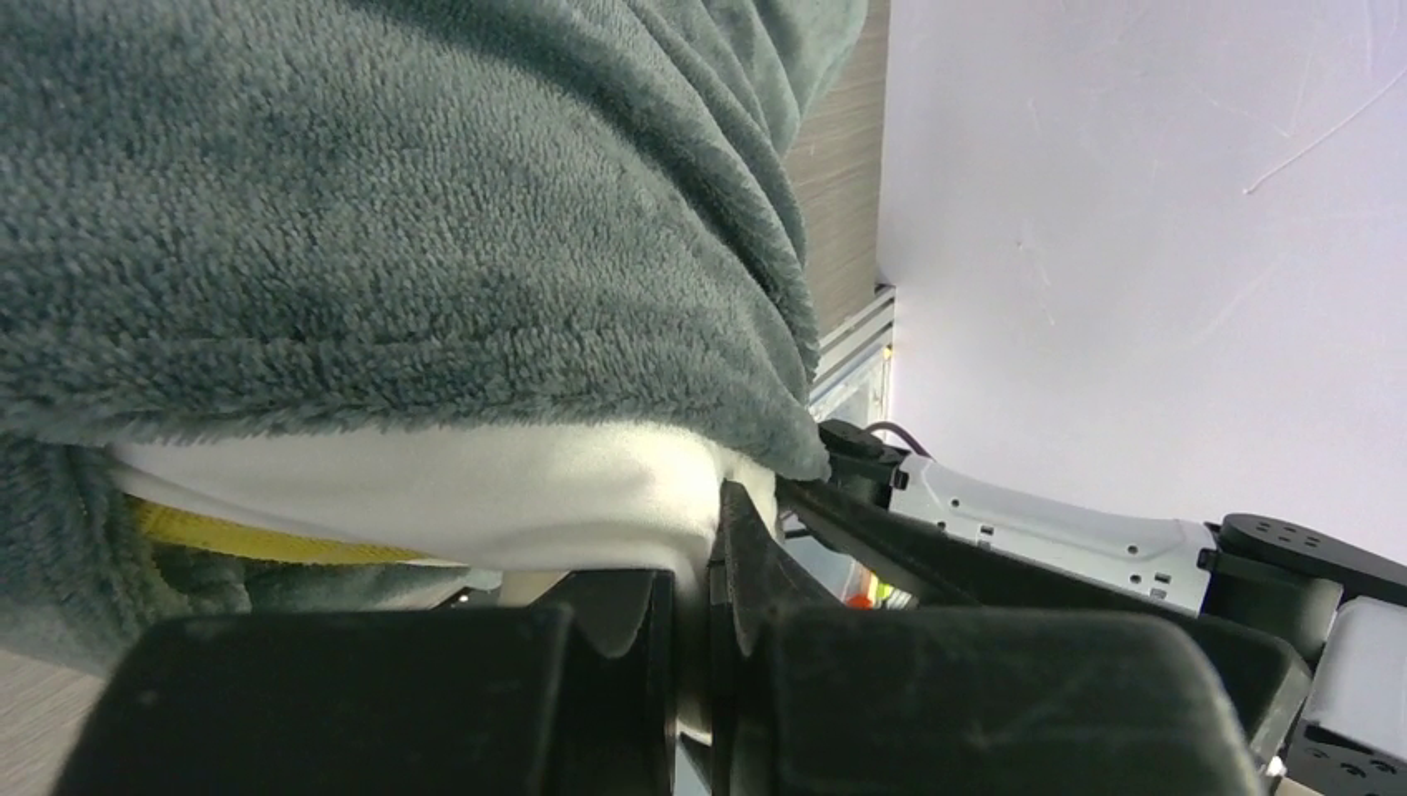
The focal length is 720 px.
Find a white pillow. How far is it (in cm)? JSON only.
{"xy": [465, 488], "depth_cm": 9.5}
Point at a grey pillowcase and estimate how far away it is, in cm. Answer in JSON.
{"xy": [415, 199], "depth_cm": 8.9}
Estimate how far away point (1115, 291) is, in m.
0.67
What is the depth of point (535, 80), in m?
0.11
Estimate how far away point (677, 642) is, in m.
0.09
